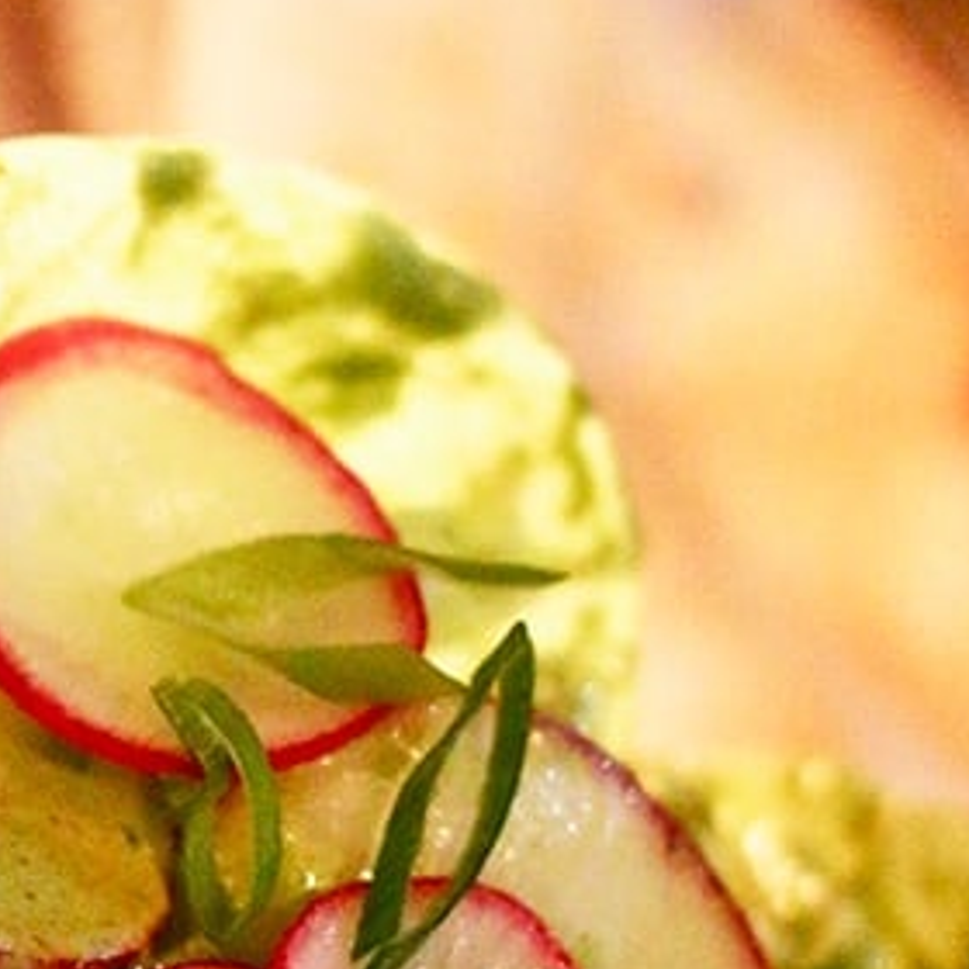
**How far does the sliced green onion near (306, 572) lie from the point of view of this shot?**
0.31 m

